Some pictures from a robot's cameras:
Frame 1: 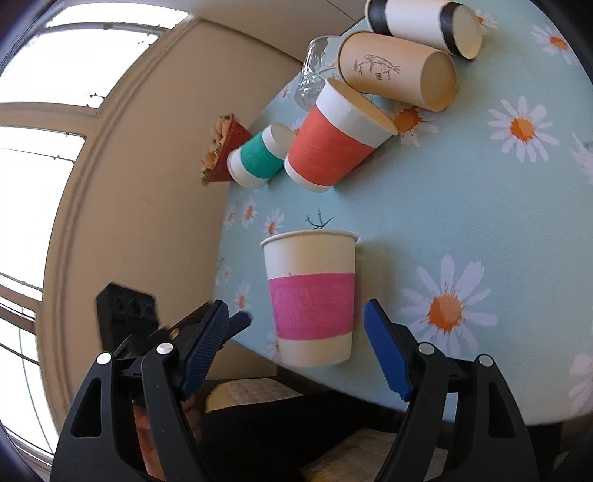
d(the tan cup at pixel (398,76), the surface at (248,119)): 101.2 cm
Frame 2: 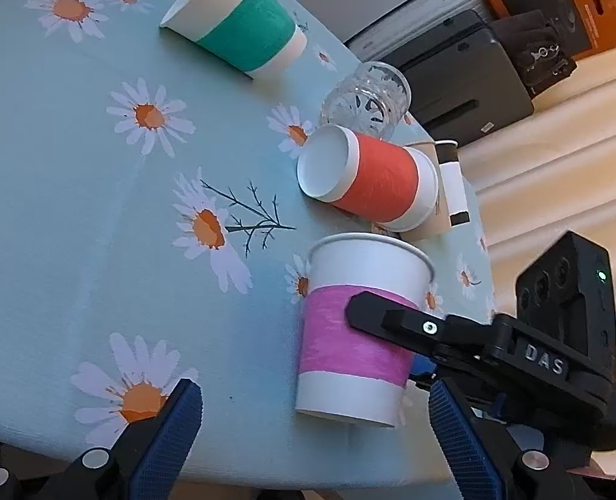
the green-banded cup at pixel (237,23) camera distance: 21.2 cm
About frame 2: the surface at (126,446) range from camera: 7.3 cm
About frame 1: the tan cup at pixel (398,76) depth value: 11.2 cm
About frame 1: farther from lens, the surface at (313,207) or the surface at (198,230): the surface at (198,230)
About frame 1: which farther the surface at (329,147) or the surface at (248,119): the surface at (248,119)
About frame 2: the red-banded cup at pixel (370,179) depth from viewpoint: 24.8 cm
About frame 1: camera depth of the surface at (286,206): 29.5 cm
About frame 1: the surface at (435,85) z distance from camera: 10.5 cm
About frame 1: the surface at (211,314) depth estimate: 9.8 cm
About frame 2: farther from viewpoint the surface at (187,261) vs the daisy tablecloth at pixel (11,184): the surface at (187,261)
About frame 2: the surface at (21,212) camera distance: 12.5 cm
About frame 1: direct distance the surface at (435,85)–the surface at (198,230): 77.8 cm
